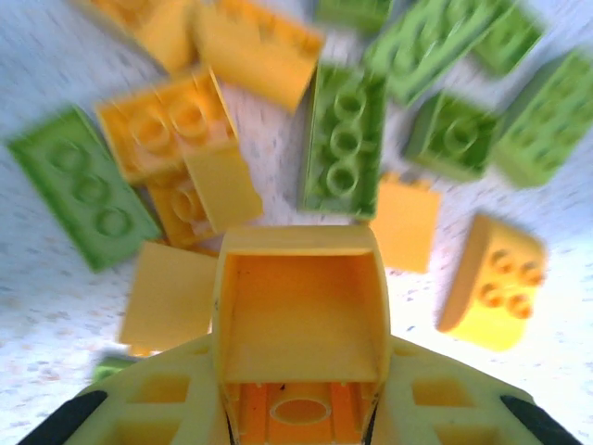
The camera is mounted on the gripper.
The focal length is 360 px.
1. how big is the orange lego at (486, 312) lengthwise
5.8 centimetres
